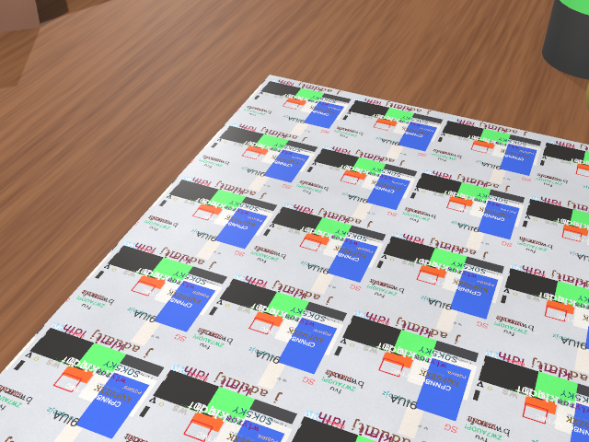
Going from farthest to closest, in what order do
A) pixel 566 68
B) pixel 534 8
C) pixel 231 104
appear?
pixel 534 8 → pixel 566 68 → pixel 231 104

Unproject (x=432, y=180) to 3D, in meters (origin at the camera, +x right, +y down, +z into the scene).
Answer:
(0.070, -0.020, 0.395)

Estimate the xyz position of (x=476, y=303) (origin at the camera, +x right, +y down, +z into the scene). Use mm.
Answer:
(76, 35, 328)

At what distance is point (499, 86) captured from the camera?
47.2cm

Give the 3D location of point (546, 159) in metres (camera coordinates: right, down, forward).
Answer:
(0.133, -0.032, 0.412)

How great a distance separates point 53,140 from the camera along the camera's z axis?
417mm

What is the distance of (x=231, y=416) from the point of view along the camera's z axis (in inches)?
11.07

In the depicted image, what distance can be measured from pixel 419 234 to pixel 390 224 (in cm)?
1.4

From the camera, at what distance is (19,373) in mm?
295

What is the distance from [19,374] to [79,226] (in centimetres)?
8.7

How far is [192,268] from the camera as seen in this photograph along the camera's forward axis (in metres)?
0.341

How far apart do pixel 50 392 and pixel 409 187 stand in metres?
0.197

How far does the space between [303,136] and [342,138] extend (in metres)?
0.022

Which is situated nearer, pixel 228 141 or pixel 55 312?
pixel 55 312

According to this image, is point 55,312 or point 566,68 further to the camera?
point 566,68

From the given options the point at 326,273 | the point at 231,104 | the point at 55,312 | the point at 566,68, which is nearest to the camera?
the point at 55,312

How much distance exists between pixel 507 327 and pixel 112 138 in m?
0.228

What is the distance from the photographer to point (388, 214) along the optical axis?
37.4cm

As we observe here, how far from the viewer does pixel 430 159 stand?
410 mm

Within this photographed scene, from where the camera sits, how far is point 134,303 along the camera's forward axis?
32.4 cm

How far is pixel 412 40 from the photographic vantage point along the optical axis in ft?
1.695

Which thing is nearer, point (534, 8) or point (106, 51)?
point (106, 51)

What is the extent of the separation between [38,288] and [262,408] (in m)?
0.114
